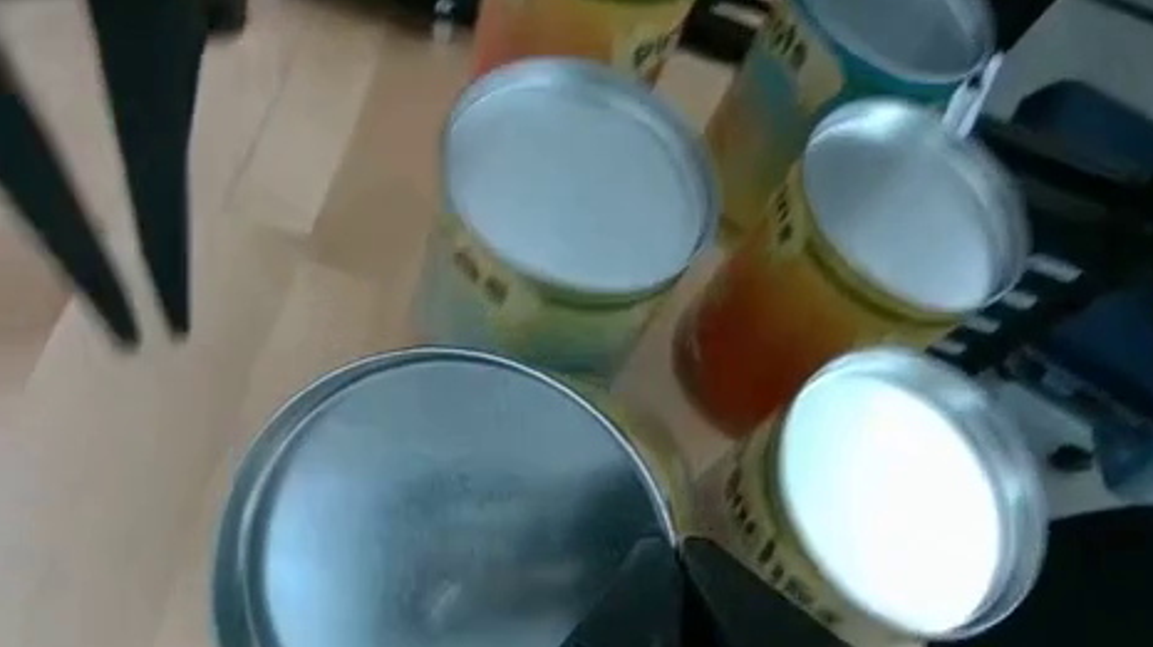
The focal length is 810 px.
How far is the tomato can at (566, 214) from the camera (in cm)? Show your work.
Physical span ~ 6.3 cm
Endpoints: (445, 185), (700, 247)
Apparent span = sqrt((700 - 445)**2 + (247 - 185)**2) = 262 px
Depth = focal length * physical span / apparent span = 810 * 6.3 / 262 = 19.5 cm
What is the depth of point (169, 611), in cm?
34.7
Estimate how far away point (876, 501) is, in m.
0.18
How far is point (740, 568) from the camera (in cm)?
9.5
